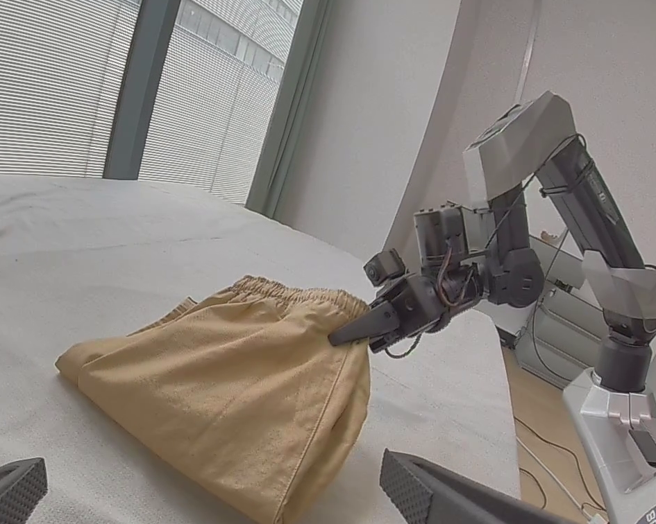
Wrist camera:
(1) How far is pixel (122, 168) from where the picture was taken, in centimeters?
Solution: Depth: 133.3 cm.
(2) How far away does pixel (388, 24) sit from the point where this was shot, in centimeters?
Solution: I'd estimate 201.1 cm.
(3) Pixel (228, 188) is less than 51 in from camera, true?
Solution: no
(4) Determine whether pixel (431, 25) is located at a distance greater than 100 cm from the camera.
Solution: yes
